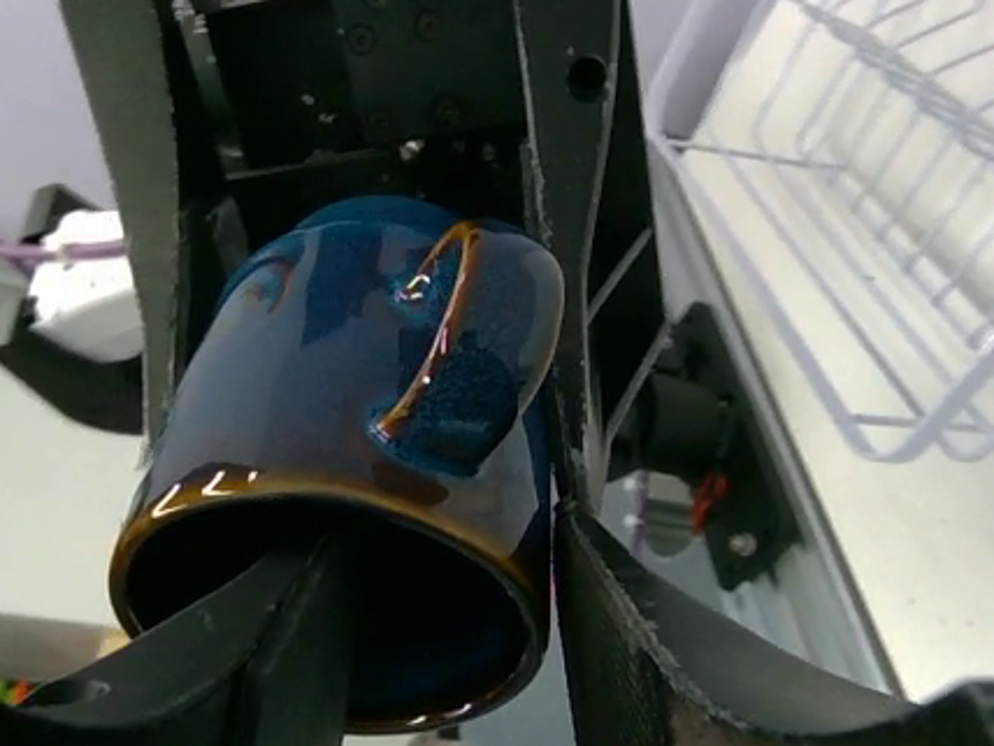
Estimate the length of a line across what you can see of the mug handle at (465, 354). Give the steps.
Actual span ~ 3.2 cm
Opposite edges: (437, 467), (496, 230)
Apparent span = sqrt((496 - 437)**2 + (467 - 230)**2) = 244 px
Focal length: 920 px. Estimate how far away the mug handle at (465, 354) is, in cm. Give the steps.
Distance = focal length * actual span / apparent span = 920 * 3.2 / 244 = 12.1 cm
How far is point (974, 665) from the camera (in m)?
0.388
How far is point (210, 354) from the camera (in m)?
0.141
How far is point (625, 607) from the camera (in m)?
0.093
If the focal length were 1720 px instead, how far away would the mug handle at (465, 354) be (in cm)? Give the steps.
Distance = focal length * actual span / apparent span = 1720 * 3.2 / 244 = 22.6 cm
